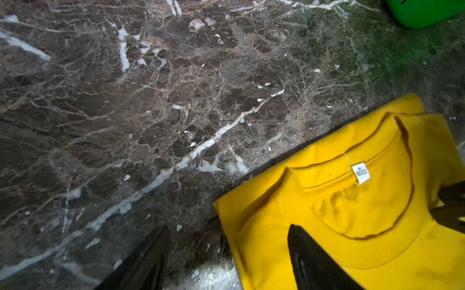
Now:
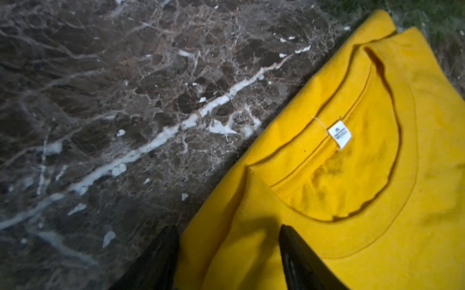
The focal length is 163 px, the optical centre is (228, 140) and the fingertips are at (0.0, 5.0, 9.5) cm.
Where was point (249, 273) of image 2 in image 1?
out of view
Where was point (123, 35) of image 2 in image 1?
[128, 96]
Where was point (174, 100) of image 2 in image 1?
[169, 146]
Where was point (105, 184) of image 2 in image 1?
[115, 221]
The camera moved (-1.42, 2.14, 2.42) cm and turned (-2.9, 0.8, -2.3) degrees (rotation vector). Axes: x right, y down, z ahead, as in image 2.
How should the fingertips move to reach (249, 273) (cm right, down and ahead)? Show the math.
Same point in image 1: out of view, so can't triangulate
Depth ≈ 8.7 cm
Right of the camera ≈ 1.1 cm
Down from the camera ≈ 6.6 cm
Offset = (right, down, depth) − fingertips = (1.1, 6.6, 8.7) − (0.0, 5.0, 9.5) = (1.1, 1.6, -0.8) cm
Would closing now pinch that exact spot? maybe
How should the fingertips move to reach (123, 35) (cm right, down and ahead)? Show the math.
Same point in image 1: (128, 96)
Lens distortion: small
Corrected for the turn = (128, 96) rotated by (2.9, -0.8, 2.3) degrees = (125, 82)
Parallax in y = 82 − 35 = 47 px
Pixels from centre = 82 − 140 = -58 px
Depth = (focal length × move down − pixels from centre × move ahead) / parallax = (163 × 2.14 − (-58) × 2.42) / 47 = (348.82 − (-140.36)) / 47 = 489.18 / 47 = 10.4 cm
Right of the camera ≈ -6.7 cm
Down from the camera ≈ -6.3 cm
Offset = (right, down, depth) − fingertips = (-6.7, -6.3, 10.4) − (0.0, 5.0, 9.5) = (-6.7, -11.3, 0.9) cm
Would closing now pinch that exact spot? no
